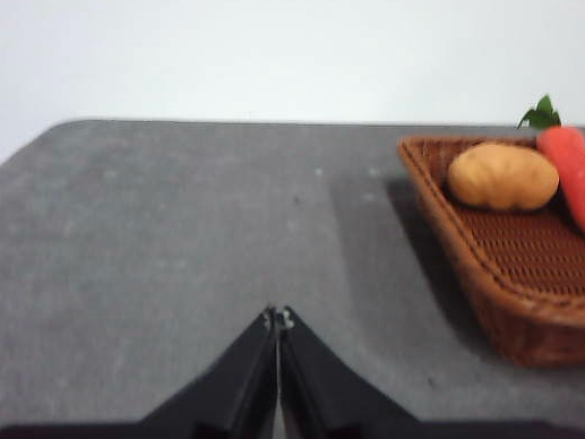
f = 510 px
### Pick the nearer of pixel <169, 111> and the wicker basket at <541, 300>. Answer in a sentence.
From the camera's viewpoint, the closer of pixel <169, 111> and the wicker basket at <541, 300> is the wicker basket at <541, 300>.

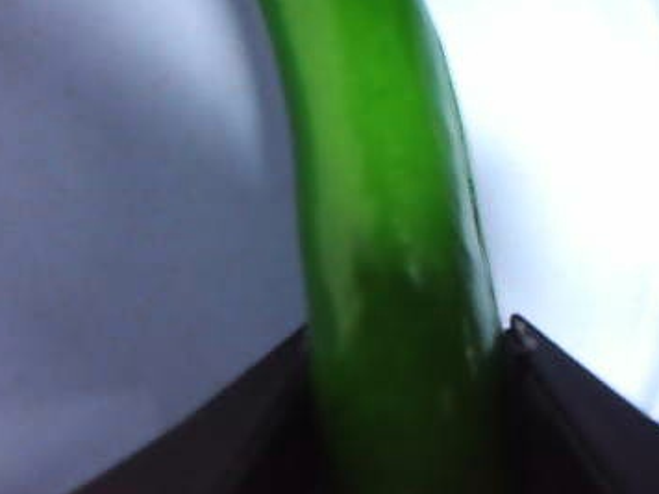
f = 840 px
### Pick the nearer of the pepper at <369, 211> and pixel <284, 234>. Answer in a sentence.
From the camera's viewpoint, the closer of the pepper at <369, 211> and pixel <284, 234> is the pepper at <369, 211>.

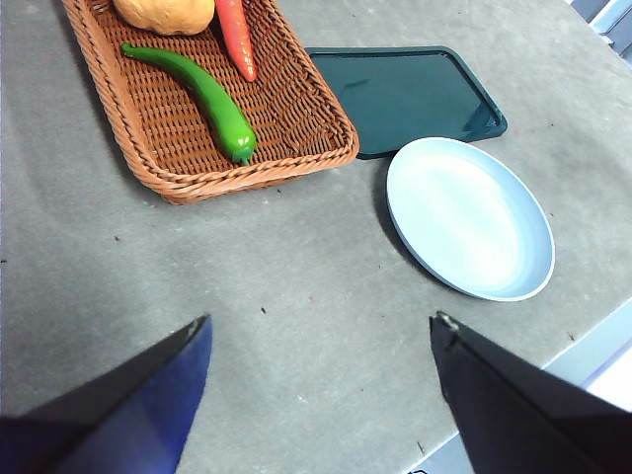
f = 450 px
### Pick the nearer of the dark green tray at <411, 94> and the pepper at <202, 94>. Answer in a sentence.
From the camera's viewpoint, the closer of the dark green tray at <411, 94> and the pepper at <202, 94> is the pepper.

